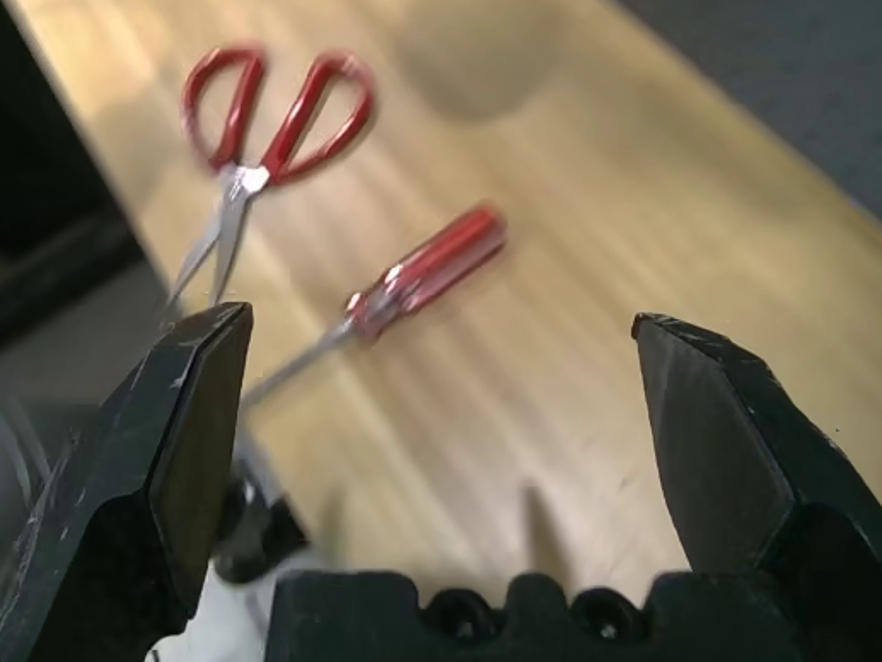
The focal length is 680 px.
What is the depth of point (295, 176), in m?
0.361
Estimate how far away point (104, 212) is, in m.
1.133
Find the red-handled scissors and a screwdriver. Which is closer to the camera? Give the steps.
Red-handled scissors: at (241, 180), depth: about 36.4 cm
Screwdriver: at (473, 239), depth: about 32.1 cm
Compare the depths: 32.1 < 36.4
Answer: screwdriver
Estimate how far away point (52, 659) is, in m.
0.065
